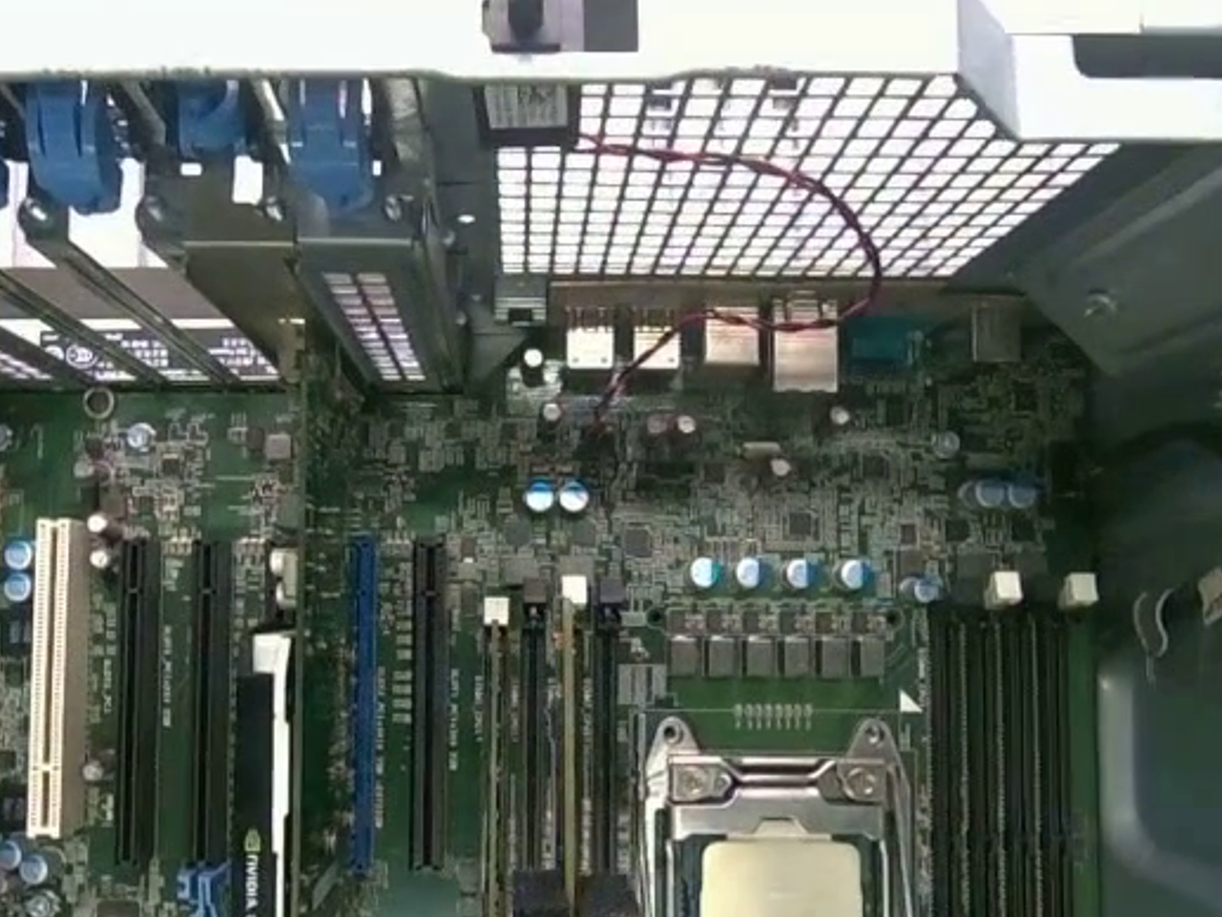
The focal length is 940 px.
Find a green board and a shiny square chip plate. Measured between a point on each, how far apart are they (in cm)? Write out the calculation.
Green board: pixel (469, 483), depth ≈ 26.6 cm
Shiny square chip plate: pixel (778, 906), depth ≈ 25.1 cm
Offset in the image plane ≈ 14.2 cm
Depth offset = 26.6 − 25.1 = 1.5 cm
Distance = √(offset in the image plane² + depth offset²) = √(14.2² + 1.5²) = 14.3 cm
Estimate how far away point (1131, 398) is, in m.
0.244
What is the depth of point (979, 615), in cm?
25.8
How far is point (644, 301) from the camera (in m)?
0.244
